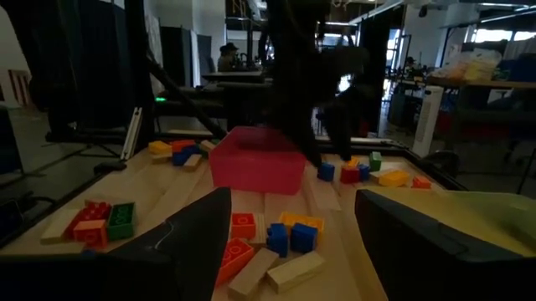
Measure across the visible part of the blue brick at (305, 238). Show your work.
True size ≈ 3.3 cm
Endpoints: (290, 236), (316, 240)
Apparent size = √((316 − 290)² + (240 − 236)²) = 26 px
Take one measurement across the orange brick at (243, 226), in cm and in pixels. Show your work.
True size ≈ 3.4 cm
Endpoints: (243, 213), (243, 237)
Apparent size = 237 − 213 = 24 px
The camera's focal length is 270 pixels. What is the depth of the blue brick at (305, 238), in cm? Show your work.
Depth = focal length × true size / apparent size = 270 × 3.3 / 26 = 34.3 cm
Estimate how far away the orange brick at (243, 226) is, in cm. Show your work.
Depth = focal length × true size / apparent size = 270 × 3.4 / 24 = 38.2 cm
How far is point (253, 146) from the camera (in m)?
0.735
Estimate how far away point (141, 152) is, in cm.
70.8
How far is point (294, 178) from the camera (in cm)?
50.3
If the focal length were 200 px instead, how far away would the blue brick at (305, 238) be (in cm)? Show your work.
Depth = focal length × true size / apparent size = 200 × 3.3 / 26 = 25.4 cm
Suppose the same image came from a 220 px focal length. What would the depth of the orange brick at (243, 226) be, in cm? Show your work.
Depth = focal length × true size / apparent size = 220 × 3.4 / 24 = 31.2 cm
